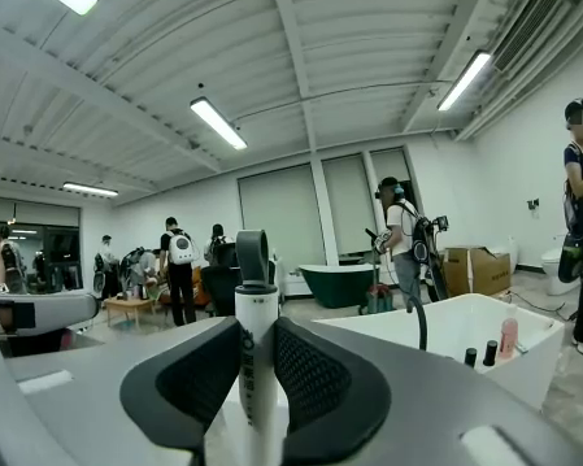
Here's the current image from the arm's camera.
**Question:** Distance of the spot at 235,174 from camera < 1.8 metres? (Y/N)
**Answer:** N.

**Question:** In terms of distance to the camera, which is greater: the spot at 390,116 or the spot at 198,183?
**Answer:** The spot at 198,183 is further.

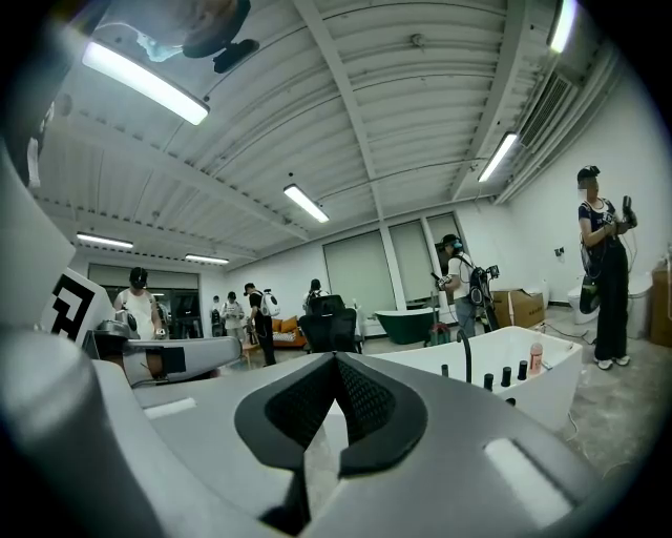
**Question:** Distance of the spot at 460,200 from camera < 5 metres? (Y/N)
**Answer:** Y.

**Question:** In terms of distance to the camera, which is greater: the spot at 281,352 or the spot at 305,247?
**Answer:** The spot at 305,247 is further.

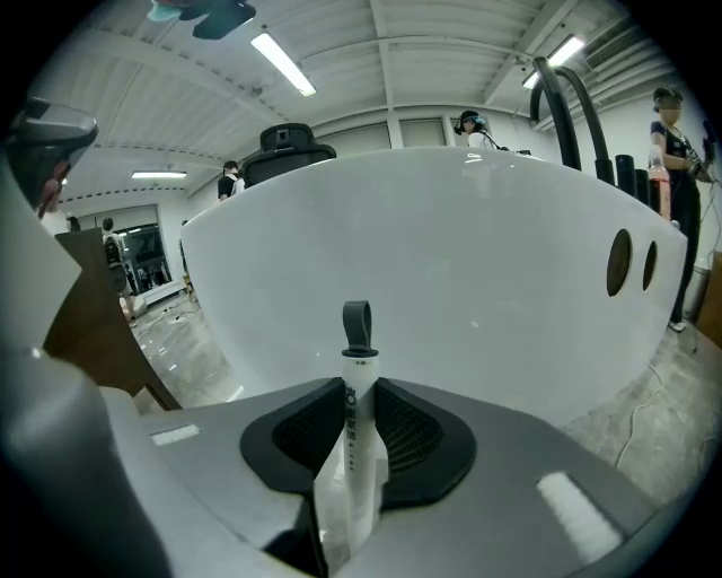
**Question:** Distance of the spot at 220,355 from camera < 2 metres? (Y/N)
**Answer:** Y.

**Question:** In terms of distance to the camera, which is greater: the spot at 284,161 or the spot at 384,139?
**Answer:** The spot at 384,139 is further.

